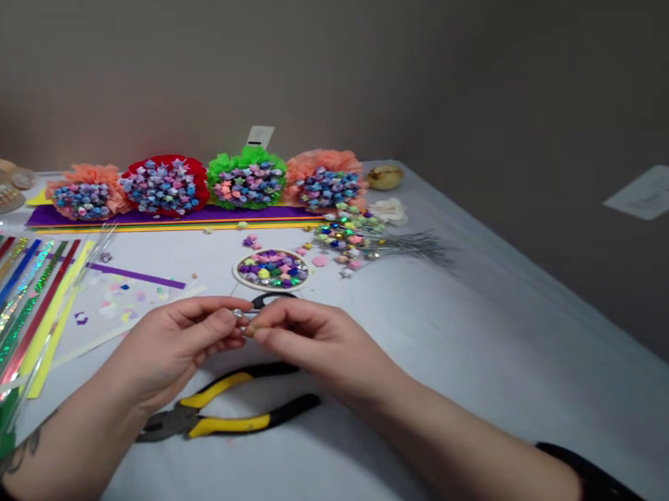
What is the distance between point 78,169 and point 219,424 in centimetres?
40.3

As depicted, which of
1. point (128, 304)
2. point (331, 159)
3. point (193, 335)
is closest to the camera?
point (193, 335)

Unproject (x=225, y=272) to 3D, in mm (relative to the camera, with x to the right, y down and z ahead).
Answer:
(-128, 40, 352)

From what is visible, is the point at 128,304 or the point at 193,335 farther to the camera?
the point at 128,304

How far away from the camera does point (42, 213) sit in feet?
0.976

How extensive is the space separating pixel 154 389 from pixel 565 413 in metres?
0.351

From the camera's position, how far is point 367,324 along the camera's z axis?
1.210ft

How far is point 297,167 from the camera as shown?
0.428m

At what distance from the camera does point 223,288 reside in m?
0.336

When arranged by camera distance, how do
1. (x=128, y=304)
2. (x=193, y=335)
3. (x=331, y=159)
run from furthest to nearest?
1. (x=331, y=159)
2. (x=128, y=304)
3. (x=193, y=335)

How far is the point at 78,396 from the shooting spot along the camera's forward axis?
0.158 m

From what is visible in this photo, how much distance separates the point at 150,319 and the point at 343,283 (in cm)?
24.6

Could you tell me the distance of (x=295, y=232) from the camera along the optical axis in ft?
1.437

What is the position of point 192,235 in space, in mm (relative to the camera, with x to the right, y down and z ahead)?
(-186, -24, 373)

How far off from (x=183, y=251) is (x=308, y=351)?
0.235 metres

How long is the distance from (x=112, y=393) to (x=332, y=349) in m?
0.150

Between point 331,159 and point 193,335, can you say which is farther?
point 331,159

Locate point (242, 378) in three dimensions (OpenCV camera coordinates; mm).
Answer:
(-79, 154, 270)

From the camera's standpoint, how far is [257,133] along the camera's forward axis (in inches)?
18.84

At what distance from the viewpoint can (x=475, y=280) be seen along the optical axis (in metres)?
0.475

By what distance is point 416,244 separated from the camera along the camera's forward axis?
0.485 m

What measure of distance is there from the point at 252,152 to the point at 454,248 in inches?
12.66

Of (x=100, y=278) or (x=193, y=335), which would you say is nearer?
(x=193, y=335)
